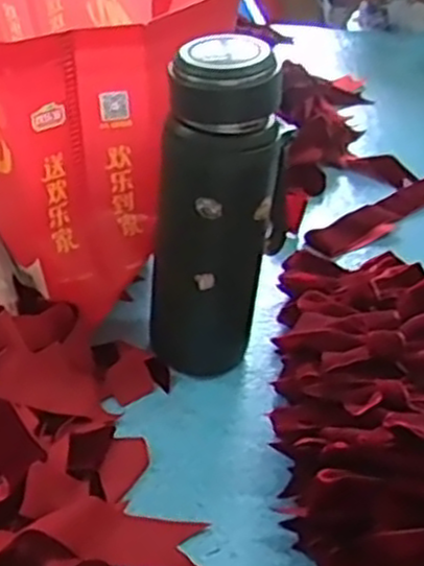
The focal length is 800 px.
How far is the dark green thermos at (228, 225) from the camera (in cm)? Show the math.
Edges: (234, 32), (205, 377)
True size parallel to the image plane ≈ 25.6 cm
Size in pixels = sqrt((234 - 205)^2 + (377 - 32)^2) = 346 px
Depth = focal length * true size / size in pixels = 800 * 25.6 / 346 = 59.2 cm
